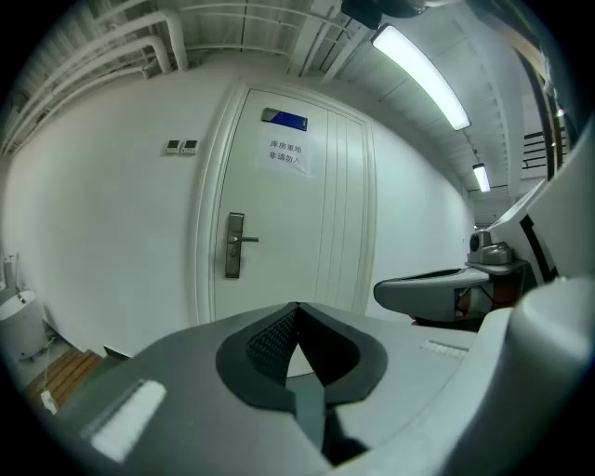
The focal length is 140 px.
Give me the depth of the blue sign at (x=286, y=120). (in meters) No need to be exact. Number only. 0.72
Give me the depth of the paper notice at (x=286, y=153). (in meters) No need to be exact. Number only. 0.73
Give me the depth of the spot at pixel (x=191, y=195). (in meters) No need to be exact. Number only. 0.58
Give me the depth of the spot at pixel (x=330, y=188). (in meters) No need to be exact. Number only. 0.81
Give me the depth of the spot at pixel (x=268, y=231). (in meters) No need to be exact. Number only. 0.71
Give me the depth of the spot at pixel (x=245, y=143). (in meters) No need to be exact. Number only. 0.66
